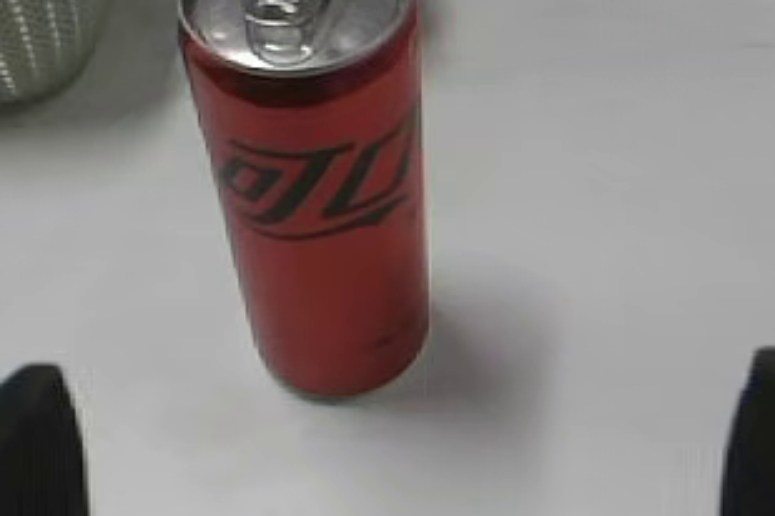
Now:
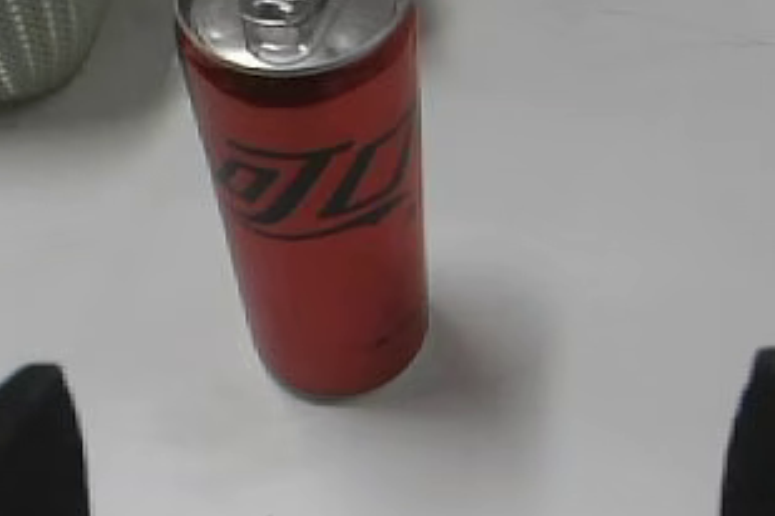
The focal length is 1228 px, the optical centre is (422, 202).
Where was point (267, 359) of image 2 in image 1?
[268, 358]
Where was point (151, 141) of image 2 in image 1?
[153, 141]
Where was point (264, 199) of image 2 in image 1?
[266, 199]
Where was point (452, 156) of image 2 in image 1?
[453, 158]
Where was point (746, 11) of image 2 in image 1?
[746, 13]
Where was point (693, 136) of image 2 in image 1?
[694, 138]
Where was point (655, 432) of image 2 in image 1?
[656, 432]
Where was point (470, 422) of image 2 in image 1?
[471, 422]
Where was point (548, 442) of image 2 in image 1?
[548, 442]
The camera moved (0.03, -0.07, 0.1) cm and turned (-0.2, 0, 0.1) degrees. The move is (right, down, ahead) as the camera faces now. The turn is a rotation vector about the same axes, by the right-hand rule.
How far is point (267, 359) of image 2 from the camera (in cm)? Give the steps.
Same point in image 1: (268, 358)
Lens distortion: small
Corrected for the turn = (268, 358) rotated by (0.2, 0, -0.1) degrees = (268, 354)
Disparity in y = 354 − 359 = -5 px, too small to triangulate
Depth by eye ≈ 36.0 cm
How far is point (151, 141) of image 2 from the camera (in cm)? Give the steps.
Same point in image 1: (153, 141)
Lens distortion: small
Corrected for the turn = (153, 141) rotated by (0.2, 0, -0.1) degrees = (153, 137)
Disparity in y = 137 − 141 = -4 px, too small to triangulate
Depth by eye ≈ 44.0 cm
